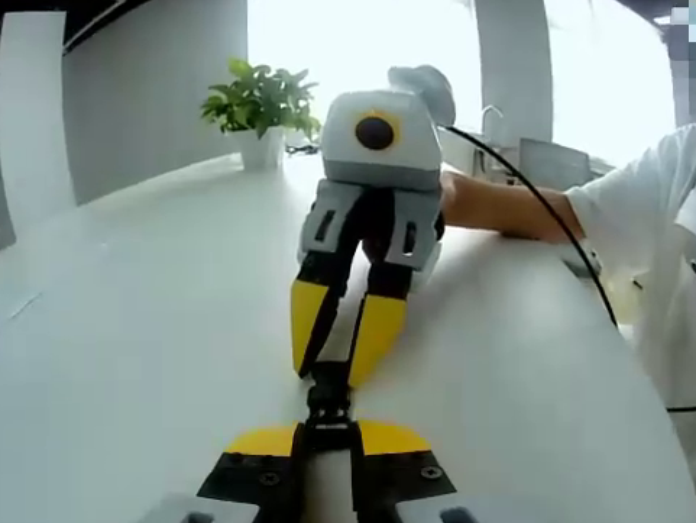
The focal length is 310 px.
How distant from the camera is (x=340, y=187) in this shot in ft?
0.681

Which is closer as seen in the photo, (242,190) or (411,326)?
(411,326)

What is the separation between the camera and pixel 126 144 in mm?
2233

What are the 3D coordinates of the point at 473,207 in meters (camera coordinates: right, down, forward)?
(0.130, -0.056, 0.295)

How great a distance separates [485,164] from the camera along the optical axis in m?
1.844

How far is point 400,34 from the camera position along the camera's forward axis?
1734 millimetres

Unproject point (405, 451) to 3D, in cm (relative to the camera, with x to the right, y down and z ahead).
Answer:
(1.9, 5.6, 7.8)

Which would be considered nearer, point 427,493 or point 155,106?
point 427,493

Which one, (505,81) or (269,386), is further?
(505,81)

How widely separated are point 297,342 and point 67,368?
17.6 centimetres

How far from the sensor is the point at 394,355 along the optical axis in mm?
175

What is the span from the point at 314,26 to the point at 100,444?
250.0 centimetres

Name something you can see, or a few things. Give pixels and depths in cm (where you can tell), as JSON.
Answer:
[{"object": "black plastic buckle", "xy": [329, 399], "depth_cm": 13.3}, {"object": "white bench", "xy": [58, 394]}]

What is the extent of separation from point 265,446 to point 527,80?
2471 mm

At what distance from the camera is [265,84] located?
2.511 ft

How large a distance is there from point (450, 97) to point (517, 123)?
2.191m

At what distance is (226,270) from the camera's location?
275 millimetres

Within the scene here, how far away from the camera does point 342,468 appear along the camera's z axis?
108mm
